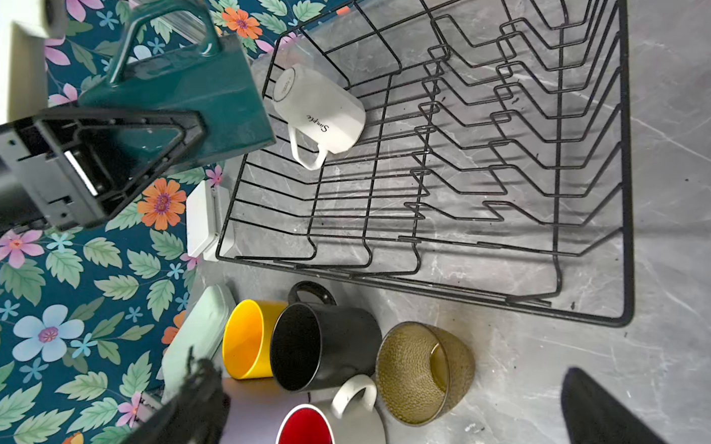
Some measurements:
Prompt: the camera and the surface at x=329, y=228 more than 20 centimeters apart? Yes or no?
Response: yes

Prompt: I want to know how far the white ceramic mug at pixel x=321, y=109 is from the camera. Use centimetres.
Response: 42.7

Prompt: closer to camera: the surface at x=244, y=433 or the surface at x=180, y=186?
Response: surface at x=244, y=433

